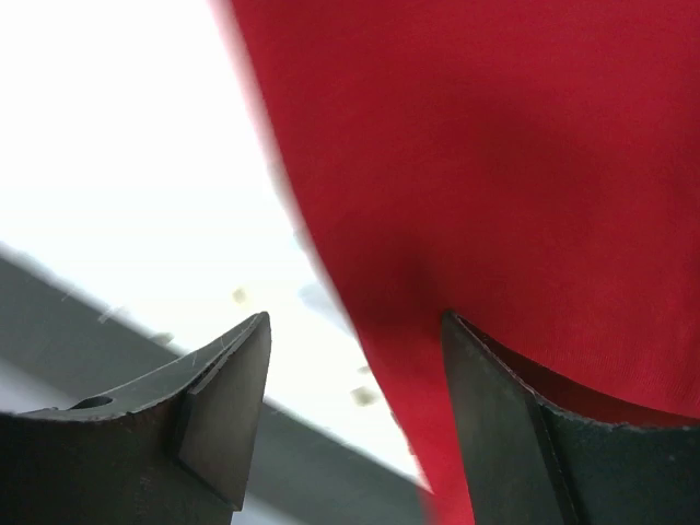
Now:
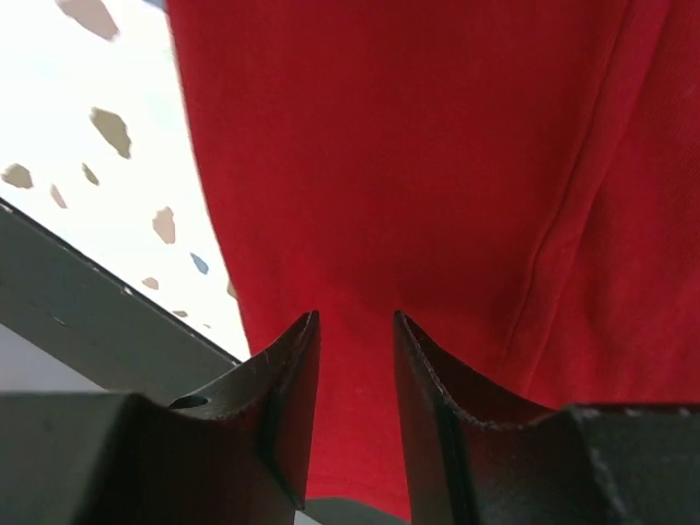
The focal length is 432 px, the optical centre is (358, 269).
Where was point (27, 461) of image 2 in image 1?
on the gripper
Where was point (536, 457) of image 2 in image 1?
on the gripper
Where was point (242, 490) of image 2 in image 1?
on the gripper
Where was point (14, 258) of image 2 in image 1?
out of view
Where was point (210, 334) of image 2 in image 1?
hidden
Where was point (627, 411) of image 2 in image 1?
on the gripper
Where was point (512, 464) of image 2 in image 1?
on the gripper
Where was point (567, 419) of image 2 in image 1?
on the gripper
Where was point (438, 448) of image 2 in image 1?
on the gripper
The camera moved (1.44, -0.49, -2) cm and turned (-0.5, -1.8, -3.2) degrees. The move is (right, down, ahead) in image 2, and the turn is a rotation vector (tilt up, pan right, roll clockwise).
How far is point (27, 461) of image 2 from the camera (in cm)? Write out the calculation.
Match in image 1: it moves with the camera, so can't triangulate
Depth ≈ 3.1 cm
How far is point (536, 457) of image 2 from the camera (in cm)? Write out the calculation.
Match in image 1: it moves with the camera, so can't triangulate
Depth ≈ 3.8 cm
